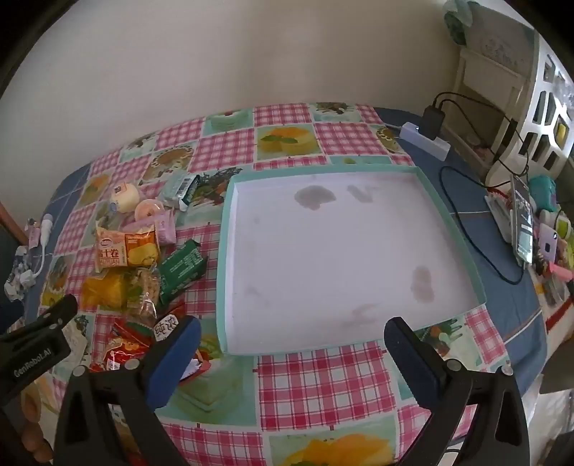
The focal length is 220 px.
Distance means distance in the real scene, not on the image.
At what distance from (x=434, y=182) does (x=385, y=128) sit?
0.183 m

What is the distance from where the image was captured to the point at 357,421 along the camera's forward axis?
0.146m

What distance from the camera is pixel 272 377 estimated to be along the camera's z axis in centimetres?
18.3

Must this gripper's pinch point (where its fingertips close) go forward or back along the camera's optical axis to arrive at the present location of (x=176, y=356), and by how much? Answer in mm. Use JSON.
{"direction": "back", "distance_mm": 57}

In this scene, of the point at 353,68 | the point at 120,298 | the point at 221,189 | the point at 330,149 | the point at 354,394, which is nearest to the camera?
the point at 354,394

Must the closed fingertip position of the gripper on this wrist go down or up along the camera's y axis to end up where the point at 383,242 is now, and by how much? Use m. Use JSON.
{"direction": "up", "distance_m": 0.049}

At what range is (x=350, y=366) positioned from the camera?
18.4 cm

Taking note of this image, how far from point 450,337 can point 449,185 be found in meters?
0.281

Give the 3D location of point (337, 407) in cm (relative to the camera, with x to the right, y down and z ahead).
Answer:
(4.1, 13.7, 15.7)

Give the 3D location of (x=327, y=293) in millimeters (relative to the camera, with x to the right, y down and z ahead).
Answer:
(39, 43, 227)

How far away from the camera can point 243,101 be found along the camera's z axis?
44.8cm

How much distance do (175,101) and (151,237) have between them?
43.6 centimetres

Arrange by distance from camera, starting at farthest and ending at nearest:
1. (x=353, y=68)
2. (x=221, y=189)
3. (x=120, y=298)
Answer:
(x=353, y=68) → (x=221, y=189) → (x=120, y=298)

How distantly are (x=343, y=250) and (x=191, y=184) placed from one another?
0.244 meters

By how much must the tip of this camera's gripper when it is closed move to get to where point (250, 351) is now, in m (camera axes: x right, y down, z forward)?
(-0.041, 0.061, 0.070)

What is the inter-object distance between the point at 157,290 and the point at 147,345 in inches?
2.52

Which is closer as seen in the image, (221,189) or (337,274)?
(337,274)

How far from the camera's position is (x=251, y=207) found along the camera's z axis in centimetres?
29.4

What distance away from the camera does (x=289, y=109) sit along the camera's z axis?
429 mm

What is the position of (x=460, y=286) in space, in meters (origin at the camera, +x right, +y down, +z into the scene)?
(0.213, 0.043, 0.217)

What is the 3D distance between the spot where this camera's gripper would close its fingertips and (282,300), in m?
0.098

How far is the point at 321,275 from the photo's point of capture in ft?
0.783

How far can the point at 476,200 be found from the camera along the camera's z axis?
0.300m

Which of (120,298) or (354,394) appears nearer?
(354,394)

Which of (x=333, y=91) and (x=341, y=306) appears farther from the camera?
(x=333, y=91)

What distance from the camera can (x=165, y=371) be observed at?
0.208 ft

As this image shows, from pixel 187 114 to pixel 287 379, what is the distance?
0.609 metres
